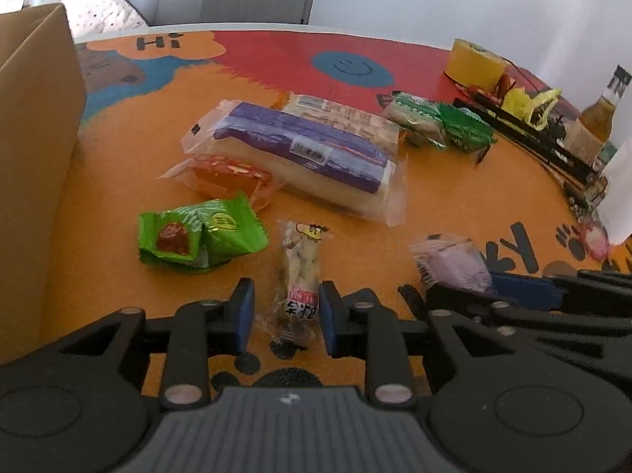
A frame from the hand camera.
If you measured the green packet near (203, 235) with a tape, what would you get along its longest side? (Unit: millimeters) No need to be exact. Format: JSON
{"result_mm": 60}

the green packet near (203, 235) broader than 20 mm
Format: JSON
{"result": true}

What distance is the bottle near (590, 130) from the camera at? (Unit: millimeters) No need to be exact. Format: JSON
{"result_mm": 307}

